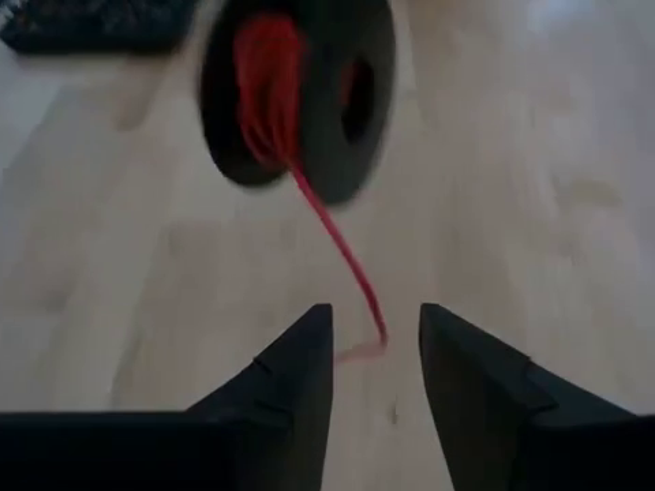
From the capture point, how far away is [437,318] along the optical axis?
0.095 metres

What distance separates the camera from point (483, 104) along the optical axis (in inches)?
13.97

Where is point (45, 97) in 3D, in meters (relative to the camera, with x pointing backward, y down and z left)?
(-0.372, -0.124, 0.236)

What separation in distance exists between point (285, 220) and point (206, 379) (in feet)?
0.364

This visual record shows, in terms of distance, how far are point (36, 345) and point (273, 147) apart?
0.658ft

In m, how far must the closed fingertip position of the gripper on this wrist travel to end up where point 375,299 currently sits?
0.146

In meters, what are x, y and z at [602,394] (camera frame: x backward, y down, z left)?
(-0.219, 0.075, -0.138)

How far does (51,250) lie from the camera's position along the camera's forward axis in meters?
0.279

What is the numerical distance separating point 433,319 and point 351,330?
15.1cm

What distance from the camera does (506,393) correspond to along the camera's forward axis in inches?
2.48

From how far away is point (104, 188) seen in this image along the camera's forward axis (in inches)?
12.17

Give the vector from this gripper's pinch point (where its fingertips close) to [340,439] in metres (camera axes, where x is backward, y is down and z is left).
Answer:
(-0.101, 0.074, 0.006)

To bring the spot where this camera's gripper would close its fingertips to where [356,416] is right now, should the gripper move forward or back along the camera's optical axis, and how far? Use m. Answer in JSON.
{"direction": "forward", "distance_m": 0.107}

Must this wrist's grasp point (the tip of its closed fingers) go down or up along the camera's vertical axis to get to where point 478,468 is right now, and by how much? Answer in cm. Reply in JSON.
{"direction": "down", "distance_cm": 1.8}

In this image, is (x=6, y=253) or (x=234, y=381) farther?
(x=6, y=253)

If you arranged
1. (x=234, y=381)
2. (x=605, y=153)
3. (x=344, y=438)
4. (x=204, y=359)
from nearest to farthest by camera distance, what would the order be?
(x=234, y=381) → (x=344, y=438) → (x=204, y=359) → (x=605, y=153)

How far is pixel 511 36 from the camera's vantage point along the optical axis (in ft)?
1.356

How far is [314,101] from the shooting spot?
12.2 cm

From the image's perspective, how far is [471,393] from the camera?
0.243ft

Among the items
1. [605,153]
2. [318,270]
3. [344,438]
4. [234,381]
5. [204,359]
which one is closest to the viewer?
[234,381]

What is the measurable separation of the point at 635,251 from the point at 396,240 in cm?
14.7

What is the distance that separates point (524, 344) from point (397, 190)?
0.416 ft

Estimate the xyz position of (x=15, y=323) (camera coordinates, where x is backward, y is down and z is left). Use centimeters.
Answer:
(-24.9, 4.4, 17.5)

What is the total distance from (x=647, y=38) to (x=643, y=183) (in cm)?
20.0

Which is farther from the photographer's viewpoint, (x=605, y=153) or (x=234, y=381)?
(x=605, y=153)

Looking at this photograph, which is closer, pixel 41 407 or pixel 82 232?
pixel 41 407

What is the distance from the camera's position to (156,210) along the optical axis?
0.972 feet
